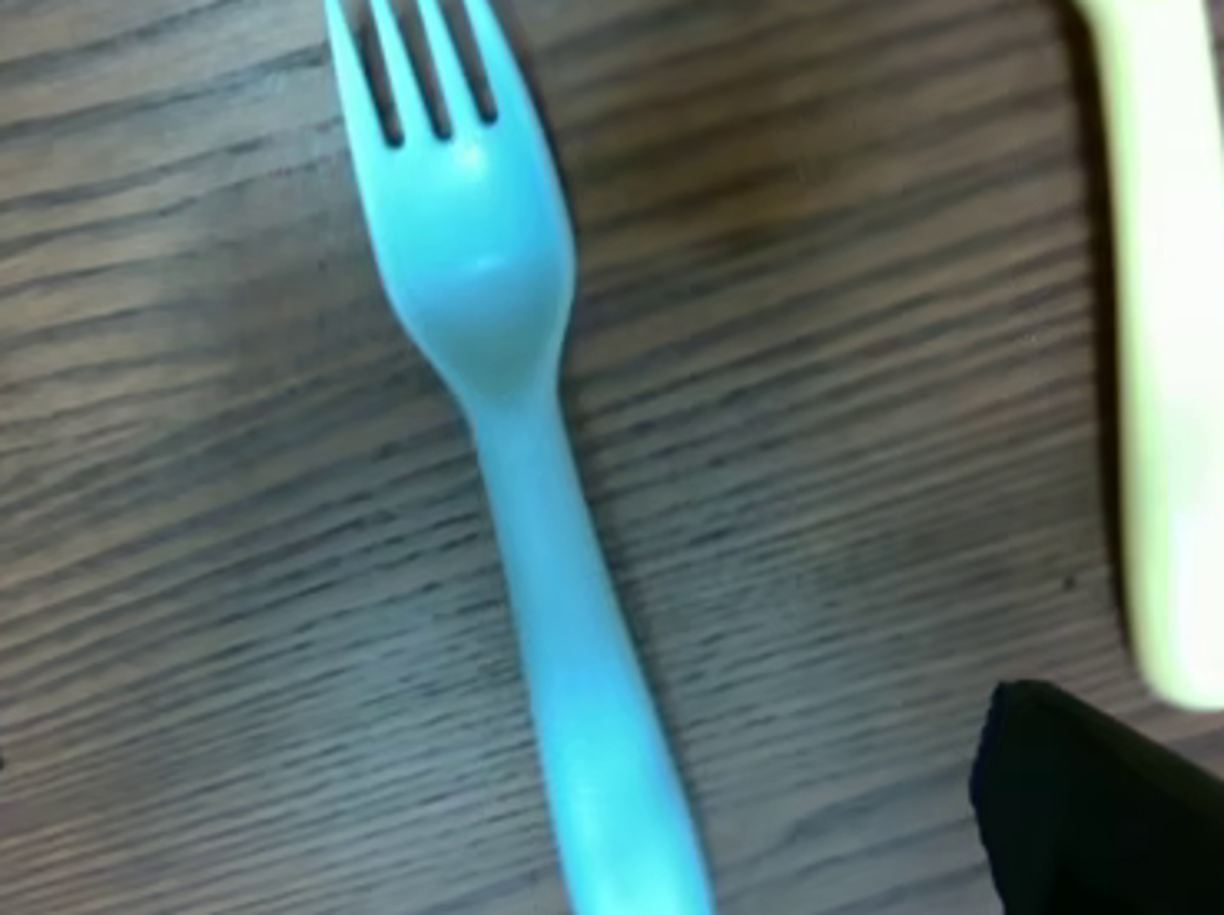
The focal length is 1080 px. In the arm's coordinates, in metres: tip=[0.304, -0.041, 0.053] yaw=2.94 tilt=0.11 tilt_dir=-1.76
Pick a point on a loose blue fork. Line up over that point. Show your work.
Loose blue fork: pixel (512, 422)
Going straight down, the gripper lands at: (470, 460)
Error right in the picture ≈ 0.005 m
Error up in the picture ≈ 0.010 m
Picture right, in the arm's axes = (cos(yaw), sin(yaw)) = (cos(2.94), sin(2.94)) = (-0.980, 0.200)
Picture up, in the arm's axes = (-sin(yaw), cos(yaw)) = (-0.200, -0.980)
Move = error right · picture right + error up · picture up = 0.005 · (-0.980, 0.200) + 0.010 · (-0.200, -0.980) = (-0.007, -0.009) m
New position = tip + move = (0.304, -0.041) + (-0.007, -0.009) = (0.297, -0.050) m
Length of the move = √((-0.007)² + (-0.009)²) = 0.011 m
Lined up before moving (within 0.02 m)? 0.011 < 0.02, so yes
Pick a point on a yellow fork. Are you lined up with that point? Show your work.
Yellow fork: pixel (1175, 260)
Going straight down, the gripper lands at: (470, 460)
Error right in the picture ≈ 0.086 m
Error up in the picture ≈ 0.033 m
Picture right, in the arm's axes = (cos(yaw), sin(yaw)) = (cos(2.94), sin(2.94)) = (-0.980, 0.200)
Picture up, in the arm's axes = (-sin(yaw), cos(yaw)) = (-0.200, -0.980)
Move = error right · picture right + error up · picture up = 0.086 · (-0.980, 0.200) + 0.033 · (-0.200, -0.980) = (-0.091, -0.015) m
New position = tip + move = (0.304, -0.041) + (-0.091, -0.015) = (0.213, -0.056) m
Length of the move = √((-0.091)² + (-0.015)²) = 0.092 m
Lined up (within 0.02 m)? 0.092 ≥ 0.02, so no
